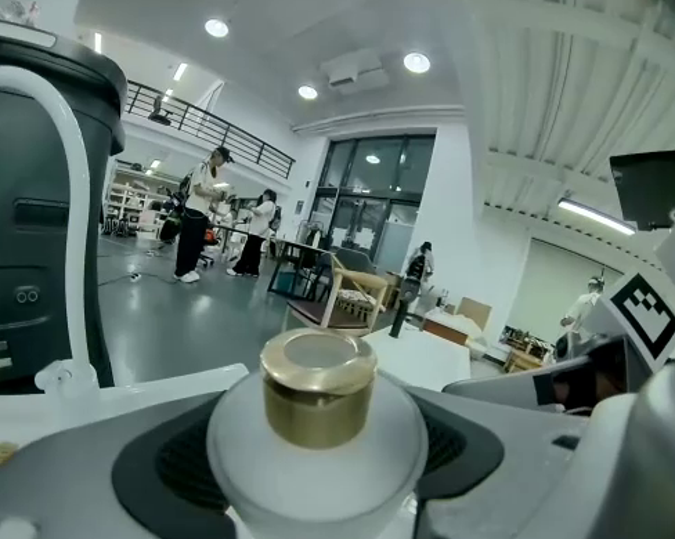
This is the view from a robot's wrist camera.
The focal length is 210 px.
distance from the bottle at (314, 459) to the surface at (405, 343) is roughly 87.7 cm
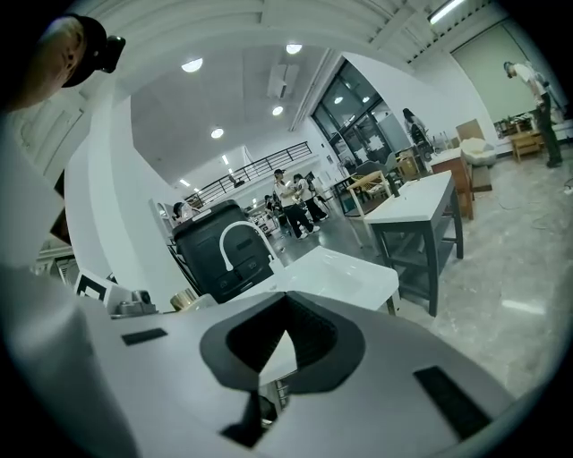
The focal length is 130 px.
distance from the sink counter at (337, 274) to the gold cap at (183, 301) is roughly 51.6 cm
